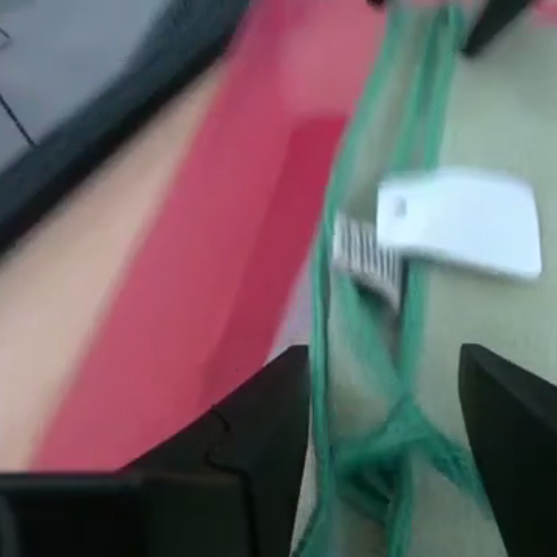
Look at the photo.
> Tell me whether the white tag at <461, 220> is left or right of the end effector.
right
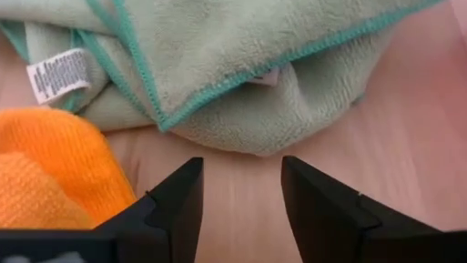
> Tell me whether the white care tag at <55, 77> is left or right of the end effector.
left
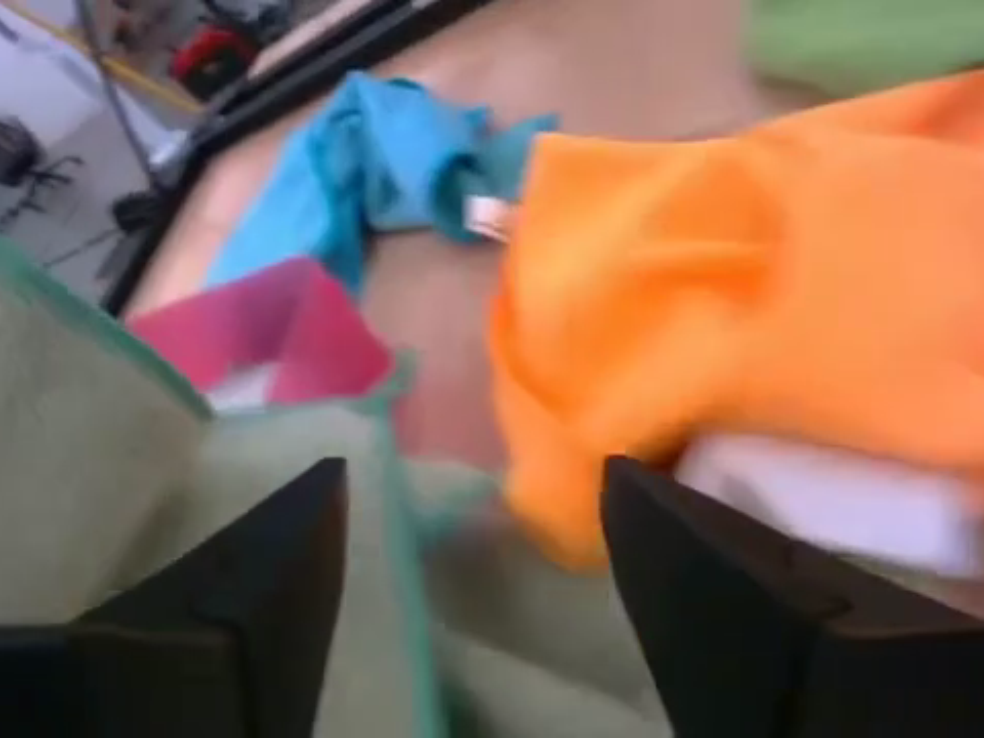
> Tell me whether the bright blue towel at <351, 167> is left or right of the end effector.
left
